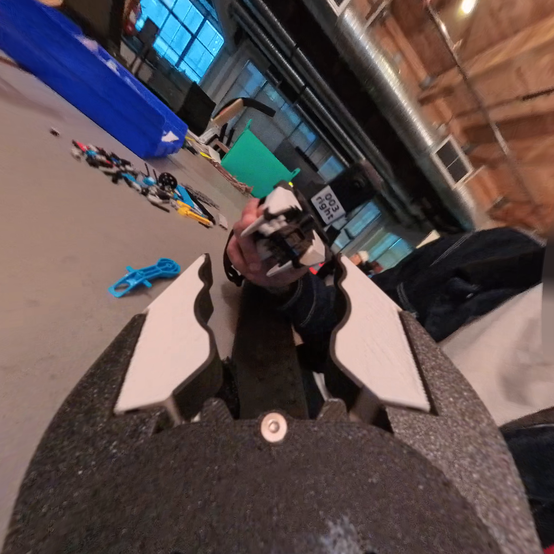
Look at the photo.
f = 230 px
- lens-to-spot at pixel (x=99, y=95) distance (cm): 43.7
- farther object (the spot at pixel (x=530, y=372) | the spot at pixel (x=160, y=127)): spot at pixel (x=160, y=127)
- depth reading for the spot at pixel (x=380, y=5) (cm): 265.3
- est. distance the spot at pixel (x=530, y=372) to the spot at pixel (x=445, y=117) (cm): 486.3
